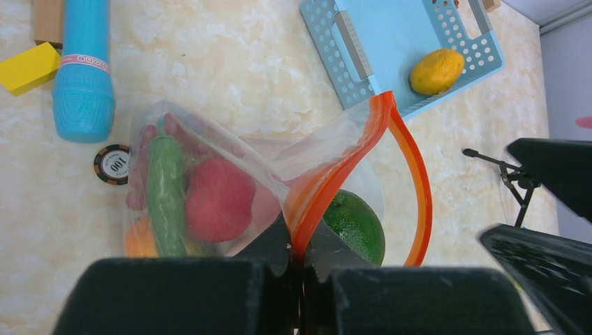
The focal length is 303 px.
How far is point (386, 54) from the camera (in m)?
0.48
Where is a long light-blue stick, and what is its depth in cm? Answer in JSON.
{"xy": [84, 69], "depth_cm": 25.4}
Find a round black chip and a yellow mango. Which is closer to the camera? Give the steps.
Round black chip: pixel (116, 164), depth ≈ 28.8 cm
Yellow mango: pixel (436, 69), depth ≈ 44.9 cm
Comparison: 28.8 < 44.9
Answer: round black chip
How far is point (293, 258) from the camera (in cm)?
8.6
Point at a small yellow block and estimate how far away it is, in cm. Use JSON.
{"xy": [27, 66], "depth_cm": 25.9}
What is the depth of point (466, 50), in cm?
51.3
